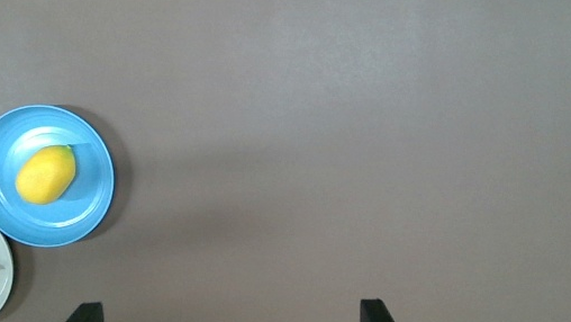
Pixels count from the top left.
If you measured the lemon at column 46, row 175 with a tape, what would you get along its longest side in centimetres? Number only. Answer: 8.5
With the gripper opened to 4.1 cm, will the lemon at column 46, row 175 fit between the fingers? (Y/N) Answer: N
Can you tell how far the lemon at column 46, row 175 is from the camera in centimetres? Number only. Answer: 54.2
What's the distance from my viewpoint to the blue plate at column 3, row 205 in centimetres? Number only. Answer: 59.7
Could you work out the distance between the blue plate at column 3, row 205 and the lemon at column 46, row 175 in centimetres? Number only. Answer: 11.3
